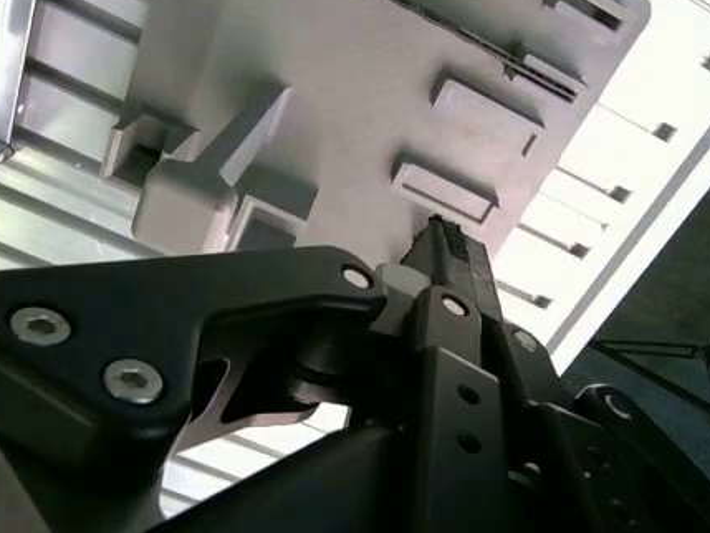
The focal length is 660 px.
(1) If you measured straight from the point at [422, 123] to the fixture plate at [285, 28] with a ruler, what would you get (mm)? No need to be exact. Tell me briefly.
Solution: roughly 82 millimeters
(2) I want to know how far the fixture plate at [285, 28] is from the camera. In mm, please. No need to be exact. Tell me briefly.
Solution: 329 millimeters from the camera.
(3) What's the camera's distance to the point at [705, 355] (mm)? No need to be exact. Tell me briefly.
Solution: 1233 millimeters or so.
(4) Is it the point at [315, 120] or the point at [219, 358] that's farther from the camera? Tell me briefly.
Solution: I think the point at [315, 120].
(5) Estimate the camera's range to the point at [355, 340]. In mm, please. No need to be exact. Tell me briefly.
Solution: Roughly 114 millimeters.
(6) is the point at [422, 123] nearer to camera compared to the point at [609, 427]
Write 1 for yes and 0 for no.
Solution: 0
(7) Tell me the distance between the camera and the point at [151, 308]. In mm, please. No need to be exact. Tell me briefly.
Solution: 90 millimeters.
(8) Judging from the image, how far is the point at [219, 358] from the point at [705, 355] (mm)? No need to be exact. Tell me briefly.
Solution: It comes to 1348 millimeters.
